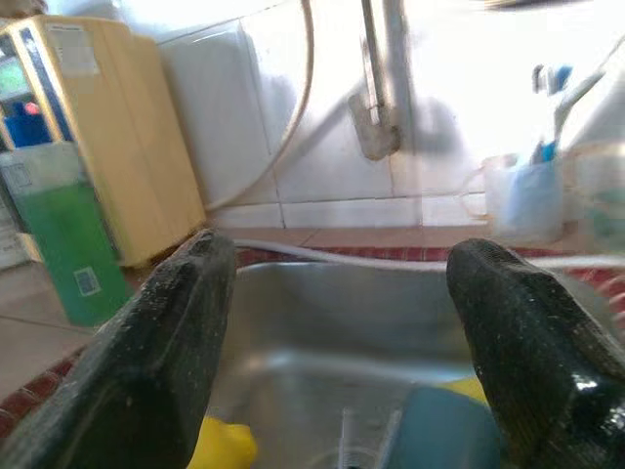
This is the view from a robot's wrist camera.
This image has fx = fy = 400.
(1) Is the point at (107, 308) or the point at (221, 260) the nearer one?
Solution: In the comparison between the point at (107, 308) and the point at (221, 260), the closer to the camera is the point at (221, 260).
(2) Looking at this photo, what's the depth of the point at (166, 40), in cm? A rough figure will do.
Solution: From the look of it, the point at (166, 40) is 52 cm from the camera.
(3) Is the point at (142, 296) or is the point at (271, 263) the farther one from the camera?
Solution: From the camera's viewpoint, the farther of the point at (142, 296) and the point at (271, 263) is the point at (271, 263).
(4) How far back from the lens is the point at (394, 370), in cm? A rough figure will do.
Solution: The camera's distance to the point at (394, 370) comes out to 44 cm.
(5) The point at (495, 160) — depth, in cm? A rough figure will do.
Solution: The scene depth at the point at (495, 160) is 39 cm.
(6) Not the pixel distance, the real one: how far is the point at (271, 263) from the point at (221, 260), in cm? A rough figure will do.
Solution: The point at (221, 260) lies at a distance from the point at (271, 263) of about 38 cm.
